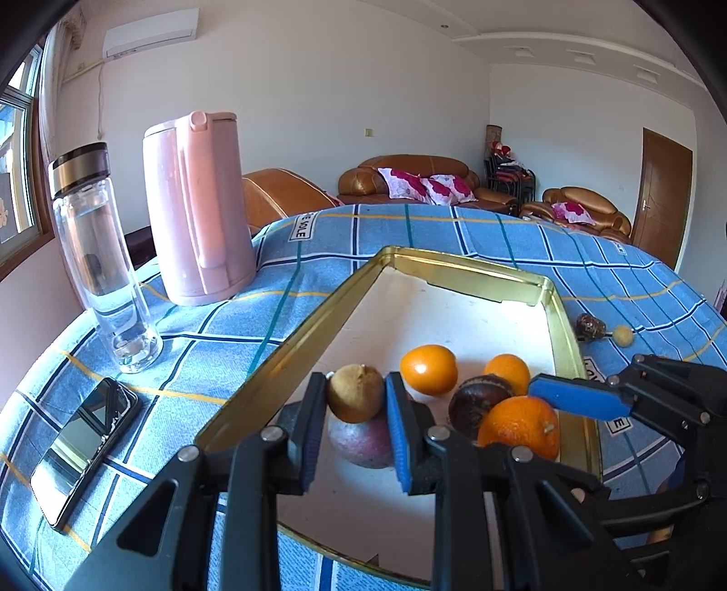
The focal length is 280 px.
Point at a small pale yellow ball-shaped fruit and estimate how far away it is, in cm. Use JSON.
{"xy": [354, 386], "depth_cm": 10.8}
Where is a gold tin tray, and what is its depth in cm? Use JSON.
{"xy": [268, 388], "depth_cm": 15.9}
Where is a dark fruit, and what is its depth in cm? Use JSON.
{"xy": [480, 393], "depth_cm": 14.3}
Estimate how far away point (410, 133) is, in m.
2.72
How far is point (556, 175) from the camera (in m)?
2.86
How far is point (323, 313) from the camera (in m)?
0.21
